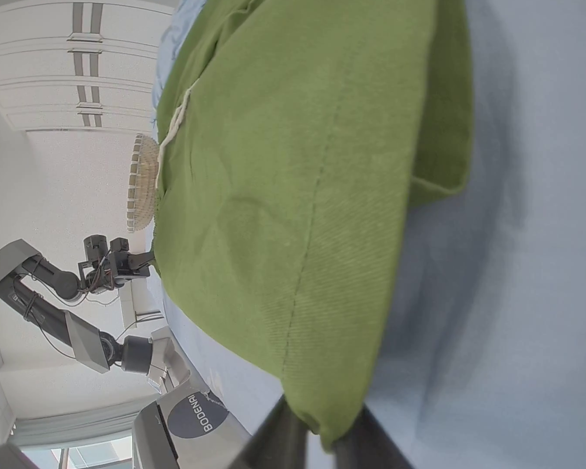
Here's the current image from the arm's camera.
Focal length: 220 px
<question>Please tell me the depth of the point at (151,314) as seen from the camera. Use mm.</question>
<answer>3025 mm.</answer>
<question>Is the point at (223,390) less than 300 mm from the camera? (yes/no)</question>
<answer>Yes.</answer>
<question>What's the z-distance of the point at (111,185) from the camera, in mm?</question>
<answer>2435 mm.</answer>
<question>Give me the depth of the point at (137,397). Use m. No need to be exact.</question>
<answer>2.53 m.</answer>
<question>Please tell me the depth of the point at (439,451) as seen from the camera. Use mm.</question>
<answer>42 mm.</answer>
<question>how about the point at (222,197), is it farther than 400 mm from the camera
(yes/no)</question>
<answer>No.</answer>
